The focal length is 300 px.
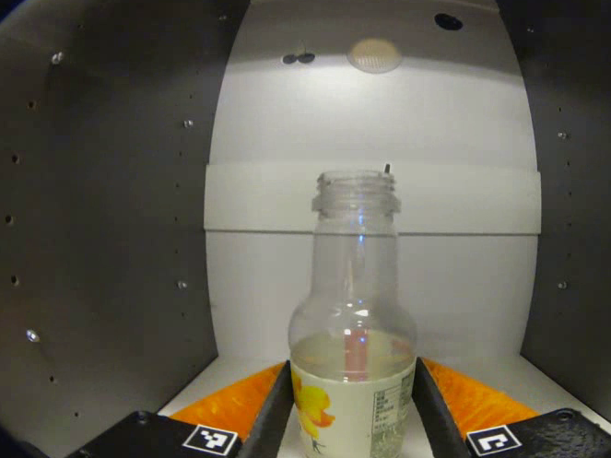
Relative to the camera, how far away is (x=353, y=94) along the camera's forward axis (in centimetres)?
25.1

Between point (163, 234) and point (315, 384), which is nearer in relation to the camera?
point (315, 384)

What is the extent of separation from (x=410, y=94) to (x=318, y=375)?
270 mm

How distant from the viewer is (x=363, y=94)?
0.249 meters

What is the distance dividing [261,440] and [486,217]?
248mm

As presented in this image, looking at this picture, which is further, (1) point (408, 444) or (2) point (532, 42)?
(2) point (532, 42)

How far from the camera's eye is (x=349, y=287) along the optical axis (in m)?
0.108

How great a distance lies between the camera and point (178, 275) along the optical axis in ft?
0.752

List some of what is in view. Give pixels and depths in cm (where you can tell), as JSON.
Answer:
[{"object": "cabinet", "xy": [78, 222]}, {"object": "bottle", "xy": [352, 360], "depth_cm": 9.8}, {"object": "white back panel", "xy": [374, 121], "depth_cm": 24.6}]

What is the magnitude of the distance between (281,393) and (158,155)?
195mm

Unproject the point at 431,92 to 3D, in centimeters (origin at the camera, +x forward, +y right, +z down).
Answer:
(23.7, 11.5, -15.2)

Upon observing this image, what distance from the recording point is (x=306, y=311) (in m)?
0.116

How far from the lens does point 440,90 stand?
0.235 metres

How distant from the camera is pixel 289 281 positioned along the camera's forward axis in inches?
10.13

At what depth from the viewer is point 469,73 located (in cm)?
23.0

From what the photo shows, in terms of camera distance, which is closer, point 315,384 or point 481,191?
point 315,384

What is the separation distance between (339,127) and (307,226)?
4.14 inches

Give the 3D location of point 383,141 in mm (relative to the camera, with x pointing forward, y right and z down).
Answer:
(244, 67, -89)
